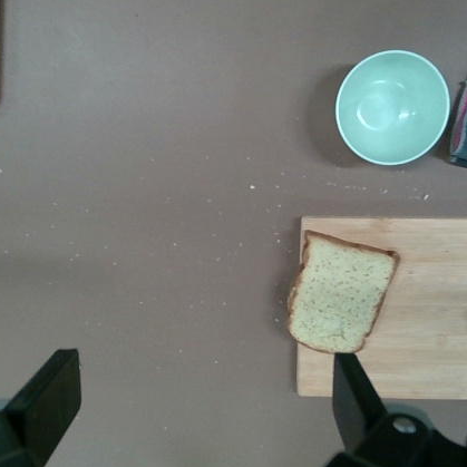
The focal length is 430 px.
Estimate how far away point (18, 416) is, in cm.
11.2
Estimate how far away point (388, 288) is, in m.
0.520
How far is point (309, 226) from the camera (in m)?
0.523
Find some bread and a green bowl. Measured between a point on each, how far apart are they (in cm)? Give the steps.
Bread: at (339, 290), depth ≈ 51.3 cm
Green bowl: at (393, 98), depth ≈ 48.7 cm
Offset in the image plane ≈ 22.9 cm
Depth offset = 51.3 − 48.7 = 2.6 cm
Straight-line distance = √(offset in the image plane² + depth offset²) = √(22.9² + 2.6²) = 23.0 cm
